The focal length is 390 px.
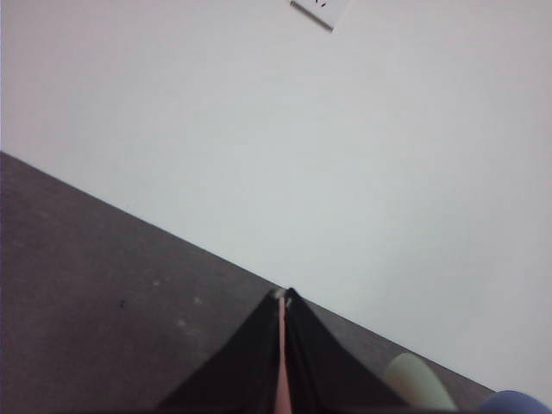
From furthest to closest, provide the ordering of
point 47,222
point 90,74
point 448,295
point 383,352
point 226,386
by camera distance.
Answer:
point 448,295, point 383,352, point 90,74, point 47,222, point 226,386

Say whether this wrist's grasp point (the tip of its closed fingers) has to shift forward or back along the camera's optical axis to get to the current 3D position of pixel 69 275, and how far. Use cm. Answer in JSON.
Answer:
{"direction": "forward", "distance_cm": 34.9}

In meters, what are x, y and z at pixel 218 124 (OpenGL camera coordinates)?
(-0.117, 0.152, -0.718)

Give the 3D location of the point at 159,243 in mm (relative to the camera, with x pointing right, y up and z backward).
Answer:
(-217, -64, -694)

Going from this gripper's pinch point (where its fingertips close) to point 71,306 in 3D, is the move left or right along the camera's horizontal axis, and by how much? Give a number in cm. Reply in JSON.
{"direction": "left", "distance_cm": 22.9}

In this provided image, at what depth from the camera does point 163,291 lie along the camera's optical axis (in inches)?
21.89

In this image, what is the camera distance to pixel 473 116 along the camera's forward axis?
2.530ft

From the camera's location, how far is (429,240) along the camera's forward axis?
836mm

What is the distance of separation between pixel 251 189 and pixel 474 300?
22.28 inches

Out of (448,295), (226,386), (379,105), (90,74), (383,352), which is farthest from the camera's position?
(448,295)

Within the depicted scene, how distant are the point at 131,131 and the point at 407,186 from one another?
1.770 ft

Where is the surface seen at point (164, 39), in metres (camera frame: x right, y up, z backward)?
(-0.201, 0.286, -0.669)

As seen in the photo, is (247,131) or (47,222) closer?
(47,222)

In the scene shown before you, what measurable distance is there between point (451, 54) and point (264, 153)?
0.40m

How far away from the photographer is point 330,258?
82.0 cm

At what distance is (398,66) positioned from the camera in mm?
732

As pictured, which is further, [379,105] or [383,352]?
[383,352]

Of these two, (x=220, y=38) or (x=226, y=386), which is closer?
(x=226, y=386)

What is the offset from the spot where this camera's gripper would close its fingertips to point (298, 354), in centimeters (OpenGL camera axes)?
(0.3, -0.4, 3.4)

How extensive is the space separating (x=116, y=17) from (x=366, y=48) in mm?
433

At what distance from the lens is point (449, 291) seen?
87.3 centimetres

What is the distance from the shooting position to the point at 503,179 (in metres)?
0.81

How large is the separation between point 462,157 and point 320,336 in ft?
2.61

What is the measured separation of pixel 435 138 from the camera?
0.78 m

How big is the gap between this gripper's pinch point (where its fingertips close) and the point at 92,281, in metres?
0.44

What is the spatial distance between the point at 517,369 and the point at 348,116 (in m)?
0.75

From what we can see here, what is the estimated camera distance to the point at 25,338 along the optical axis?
354 mm
